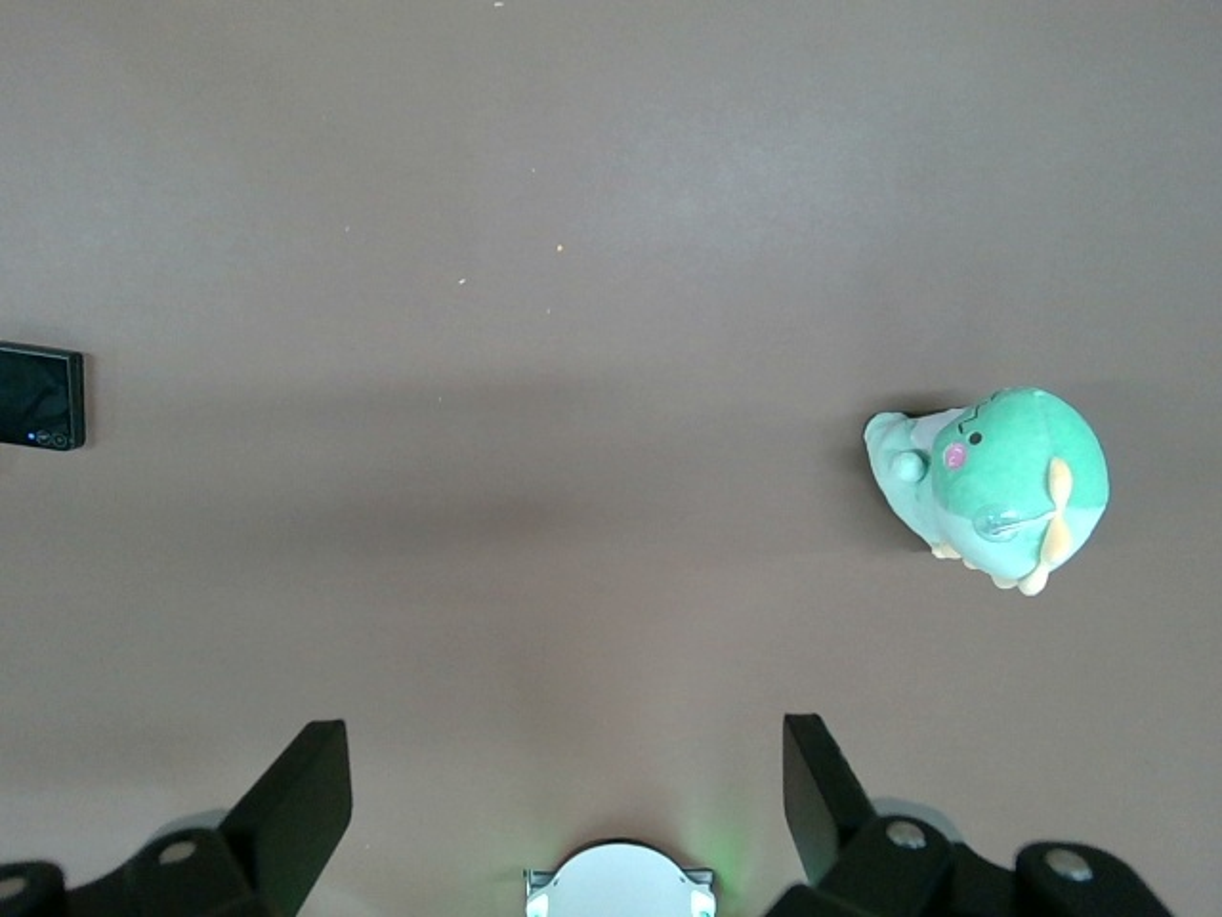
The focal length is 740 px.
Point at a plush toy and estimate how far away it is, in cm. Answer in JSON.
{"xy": [999, 478], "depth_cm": 45.0}
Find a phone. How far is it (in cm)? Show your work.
Location: (41, 377)
Endpoints: (42, 348), (42, 447)
Size in the image = 447 - 348 = 99 px
Real size ≈ 8.4 cm
Distance = focal length · real size / size in the image = 740 · 8.4 / 99 = 62.8 cm
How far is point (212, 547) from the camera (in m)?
0.651
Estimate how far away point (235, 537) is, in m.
0.649
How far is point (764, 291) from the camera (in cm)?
58.7
